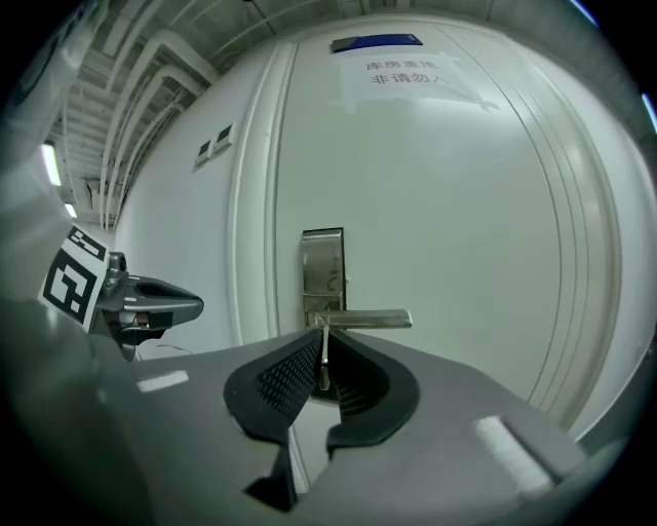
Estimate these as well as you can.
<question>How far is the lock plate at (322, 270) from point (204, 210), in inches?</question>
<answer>15.5</answer>
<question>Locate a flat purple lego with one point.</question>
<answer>Not in frame</answer>
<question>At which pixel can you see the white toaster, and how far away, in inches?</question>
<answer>No white toaster in this image</answer>
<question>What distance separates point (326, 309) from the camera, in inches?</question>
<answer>9.1</answer>
